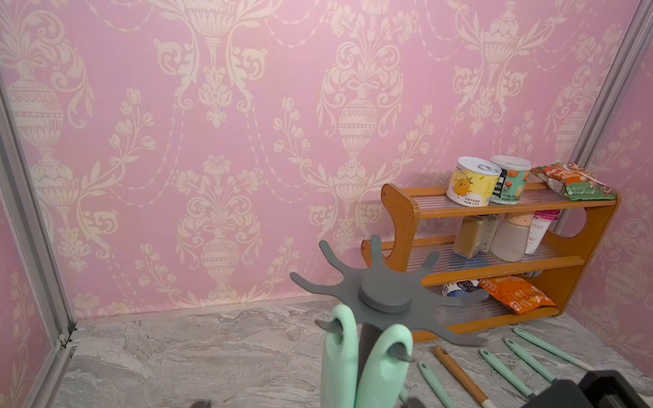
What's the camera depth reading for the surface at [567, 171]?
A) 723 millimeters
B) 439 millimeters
A)
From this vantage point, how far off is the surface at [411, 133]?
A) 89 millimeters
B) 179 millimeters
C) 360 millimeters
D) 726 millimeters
D)
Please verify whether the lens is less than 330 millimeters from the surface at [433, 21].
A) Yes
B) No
B)
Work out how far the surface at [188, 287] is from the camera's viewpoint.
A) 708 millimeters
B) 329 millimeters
A)
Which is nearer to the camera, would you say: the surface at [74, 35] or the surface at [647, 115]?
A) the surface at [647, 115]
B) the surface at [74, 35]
B)
